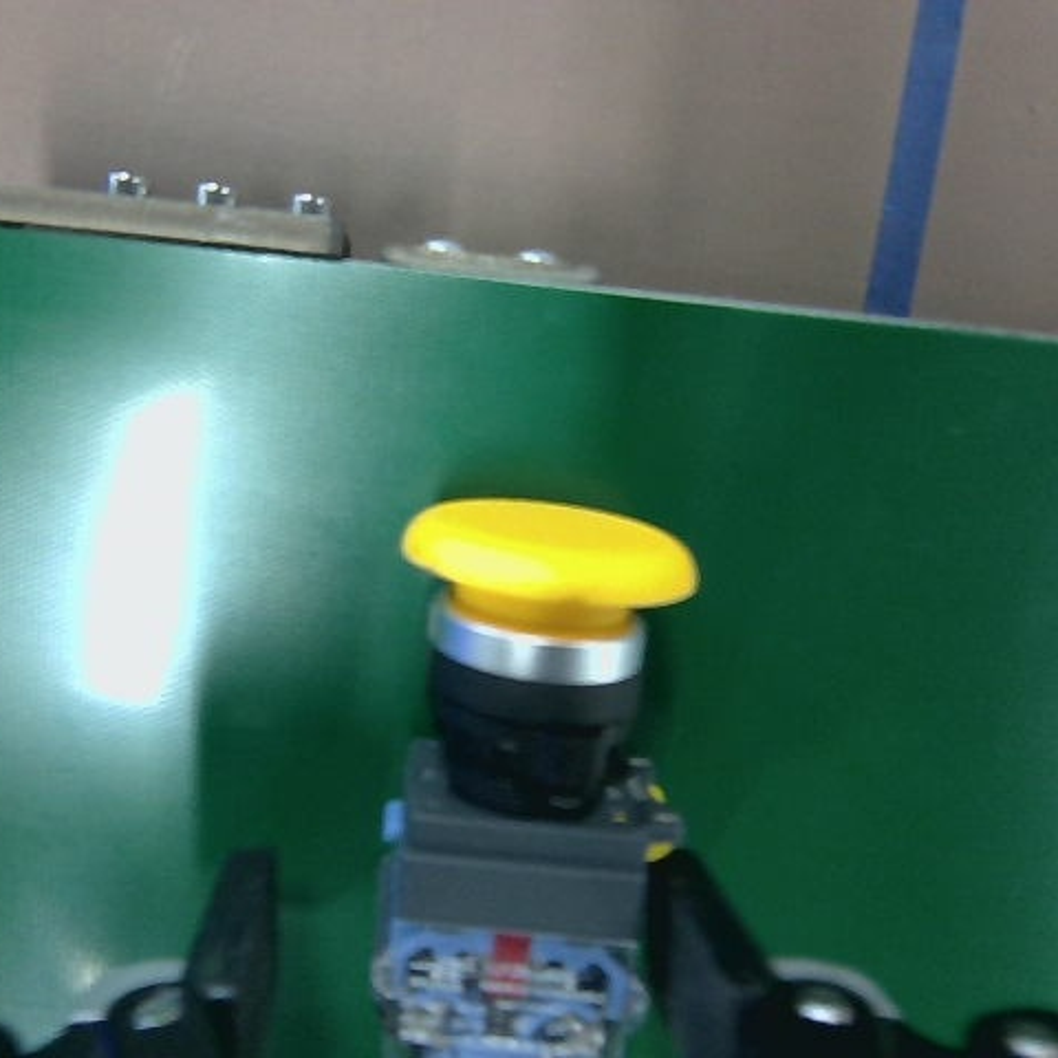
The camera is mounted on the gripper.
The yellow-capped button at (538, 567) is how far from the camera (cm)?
approx. 13.9 centimetres
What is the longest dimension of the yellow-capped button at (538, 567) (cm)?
approx. 4.2 centimetres
